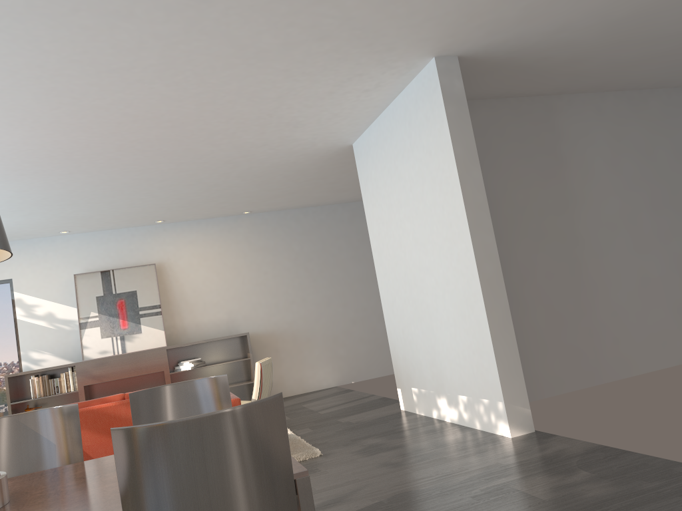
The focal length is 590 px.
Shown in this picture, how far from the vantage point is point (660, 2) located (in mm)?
4657

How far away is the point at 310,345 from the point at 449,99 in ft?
19.9

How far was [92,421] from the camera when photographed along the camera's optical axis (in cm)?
457

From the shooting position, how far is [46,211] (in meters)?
7.64

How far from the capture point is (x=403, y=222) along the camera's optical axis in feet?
19.6

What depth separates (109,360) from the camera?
8507 mm

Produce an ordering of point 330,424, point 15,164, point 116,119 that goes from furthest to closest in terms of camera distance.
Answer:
1. point 330,424
2. point 15,164
3. point 116,119

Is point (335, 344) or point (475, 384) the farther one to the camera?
point (335, 344)

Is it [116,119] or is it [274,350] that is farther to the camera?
[274,350]

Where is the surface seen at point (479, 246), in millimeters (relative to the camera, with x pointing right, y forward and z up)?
(1117, 4773, 31)

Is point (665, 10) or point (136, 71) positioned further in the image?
point (665, 10)

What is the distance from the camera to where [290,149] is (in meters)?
6.82

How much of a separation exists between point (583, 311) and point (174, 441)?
555cm

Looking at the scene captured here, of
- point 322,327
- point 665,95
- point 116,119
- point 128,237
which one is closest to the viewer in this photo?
point 116,119

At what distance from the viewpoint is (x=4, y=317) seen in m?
8.88

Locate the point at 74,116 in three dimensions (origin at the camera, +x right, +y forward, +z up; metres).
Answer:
(-2.19, 4.85, 1.10)

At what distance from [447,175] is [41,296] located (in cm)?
690

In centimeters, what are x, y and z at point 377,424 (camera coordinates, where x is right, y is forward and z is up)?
(37, 610, -180)

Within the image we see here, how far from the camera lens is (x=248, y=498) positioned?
1.57 m

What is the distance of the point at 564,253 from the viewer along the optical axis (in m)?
6.24

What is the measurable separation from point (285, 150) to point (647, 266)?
425 cm

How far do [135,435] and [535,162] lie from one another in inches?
222

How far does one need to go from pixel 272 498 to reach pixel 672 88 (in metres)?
7.31
